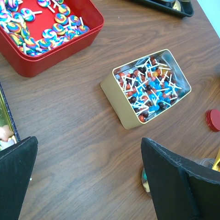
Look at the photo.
lens-to-spot at column 135, row 188 distance: 0.332m
lens-to-spot at column 181, row 172 distance: 0.081m
lens-to-gold tin at column 119, row 107 distance: 0.343m
lens-to-spot at column 47, row 99 distance: 0.299m
lens-to-spot at column 91, row 20 distance: 0.361m
lens-to-spot at column 219, row 107 distance: 0.556m
